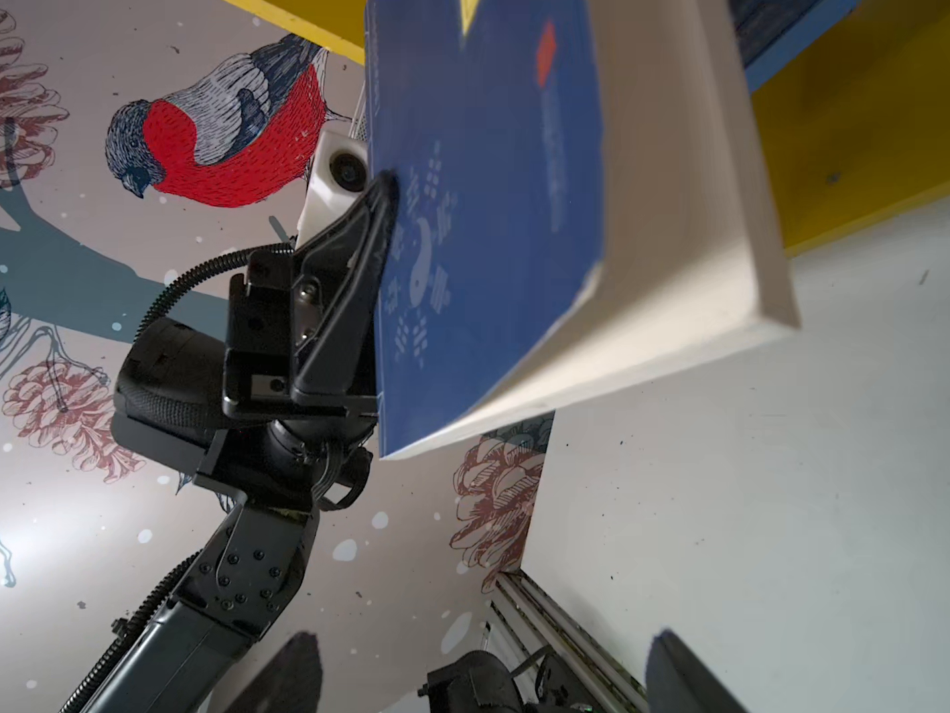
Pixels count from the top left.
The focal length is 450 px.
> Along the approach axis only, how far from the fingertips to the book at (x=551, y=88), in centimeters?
About 1.5 centimetres
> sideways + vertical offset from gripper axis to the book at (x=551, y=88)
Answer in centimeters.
1.1 centimetres right, 9.5 centimetres up
